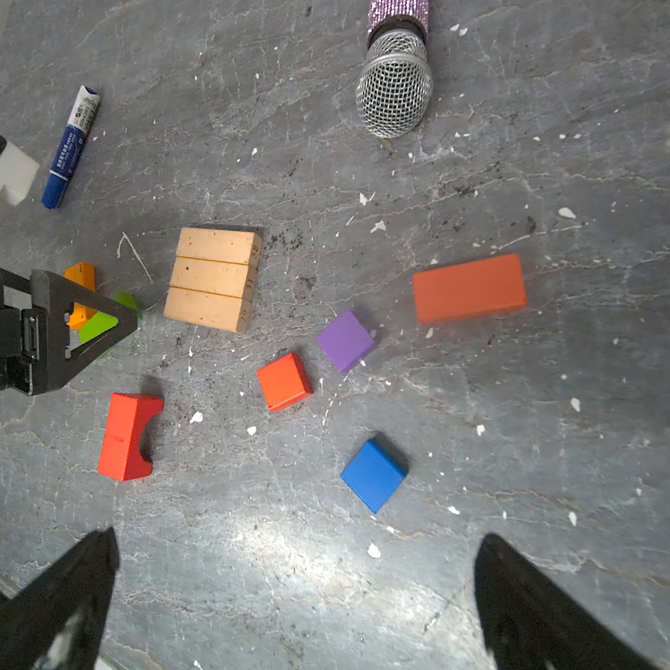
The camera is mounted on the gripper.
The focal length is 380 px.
Does nudging the purple cube at 345,340 toward the left edge of the picture mean closing in on the orange block at 472,289 sideways?
A. no
B. yes
A. no
If y increases upward from the bottom of the image, is the y of the microphone minus the y of the purple cube at 345,340 negative or positive?
A. positive
B. negative
A. positive
Counting sideways only, which of the purple cube at 345,340 or the orange block at 472,289 sits farther from the right side of the frame?
A. the purple cube
B. the orange block
A. the purple cube
If this photo were rotated 180 degrees, which would then sit nearer the top edge, the microphone or the orange block at 472,289?
A. the orange block
B. the microphone
A. the orange block
